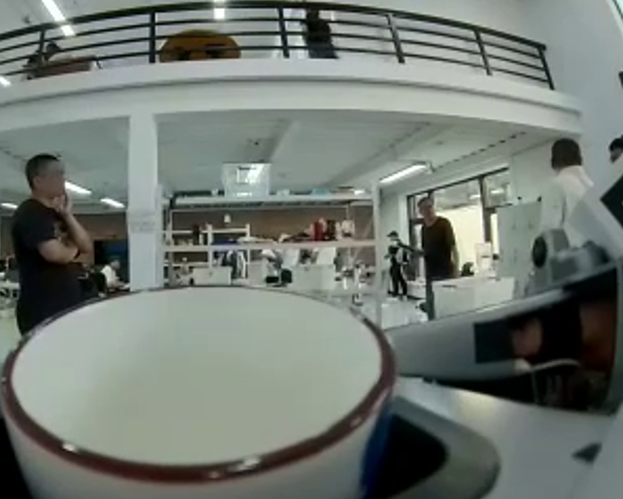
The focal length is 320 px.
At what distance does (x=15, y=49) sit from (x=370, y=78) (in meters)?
3.959

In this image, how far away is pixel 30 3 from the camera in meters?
2.868

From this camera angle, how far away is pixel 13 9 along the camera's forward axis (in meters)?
2.664

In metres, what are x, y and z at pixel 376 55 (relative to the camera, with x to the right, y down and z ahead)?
(0.873, -2.172, 3.434)

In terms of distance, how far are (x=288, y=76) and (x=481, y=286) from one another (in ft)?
7.580

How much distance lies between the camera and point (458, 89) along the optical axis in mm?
3344

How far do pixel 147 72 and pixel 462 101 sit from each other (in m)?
3.319

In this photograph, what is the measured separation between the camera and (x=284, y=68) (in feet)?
8.806

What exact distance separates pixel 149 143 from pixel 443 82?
3109mm

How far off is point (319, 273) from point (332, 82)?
179.3cm

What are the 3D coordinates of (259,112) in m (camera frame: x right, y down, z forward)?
(-0.421, -1.251, 2.723)

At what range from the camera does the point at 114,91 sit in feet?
7.277

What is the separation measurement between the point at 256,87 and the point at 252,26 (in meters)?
1.216

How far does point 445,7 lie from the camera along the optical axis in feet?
13.375

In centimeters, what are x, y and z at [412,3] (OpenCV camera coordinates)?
(166.7, -332.0, 391.7)

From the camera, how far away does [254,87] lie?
2643 millimetres

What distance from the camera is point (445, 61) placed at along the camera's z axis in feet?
12.066

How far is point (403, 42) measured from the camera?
3.522 metres
